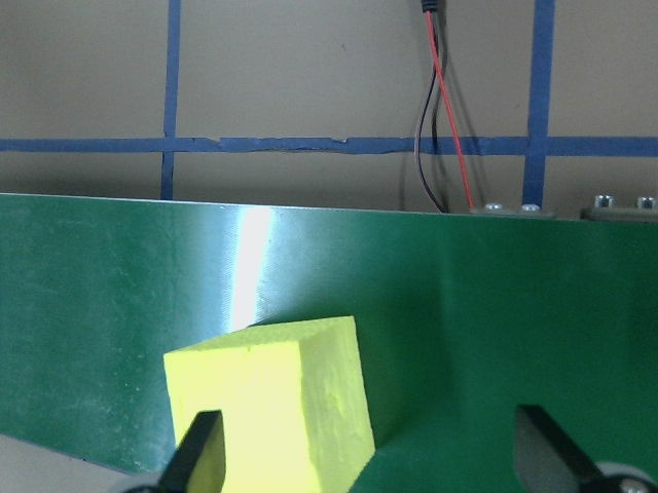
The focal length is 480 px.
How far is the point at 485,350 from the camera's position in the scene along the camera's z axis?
0.197m

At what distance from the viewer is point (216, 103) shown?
32.3 cm

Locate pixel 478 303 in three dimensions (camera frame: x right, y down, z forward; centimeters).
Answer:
(6.0, 2.4, 19.7)

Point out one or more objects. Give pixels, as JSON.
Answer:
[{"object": "yellow block", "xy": [279, 410]}, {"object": "red cable", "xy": [448, 112]}]

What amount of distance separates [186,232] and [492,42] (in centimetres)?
19.4

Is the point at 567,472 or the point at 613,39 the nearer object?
the point at 567,472

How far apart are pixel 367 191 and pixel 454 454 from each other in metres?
0.151

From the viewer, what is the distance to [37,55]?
38.7cm

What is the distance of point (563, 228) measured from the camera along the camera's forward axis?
0.184 metres

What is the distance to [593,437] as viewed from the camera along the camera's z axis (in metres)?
0.183

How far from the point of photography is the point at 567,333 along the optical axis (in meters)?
0.185

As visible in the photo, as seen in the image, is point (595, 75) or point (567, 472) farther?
point (595, 75)

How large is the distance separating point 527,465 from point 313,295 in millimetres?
118

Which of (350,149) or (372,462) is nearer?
(372,462)

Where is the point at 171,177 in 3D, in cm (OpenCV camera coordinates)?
(-11.6, -4.9, 34.0)

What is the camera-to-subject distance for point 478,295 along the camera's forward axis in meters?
0.197

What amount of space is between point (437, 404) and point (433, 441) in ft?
0.054

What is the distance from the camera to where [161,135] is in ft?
1.121
